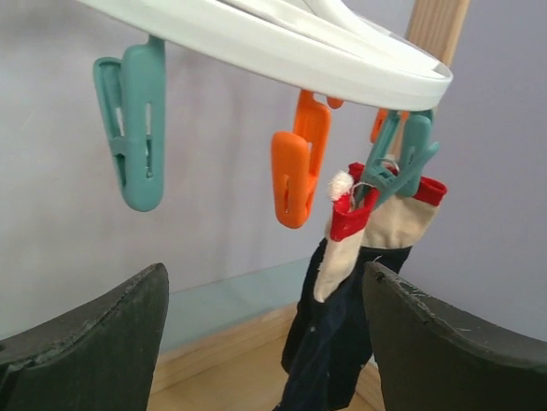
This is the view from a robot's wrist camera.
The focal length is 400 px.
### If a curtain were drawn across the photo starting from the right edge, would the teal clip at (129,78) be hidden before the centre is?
No.

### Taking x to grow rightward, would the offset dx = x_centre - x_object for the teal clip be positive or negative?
Positive.

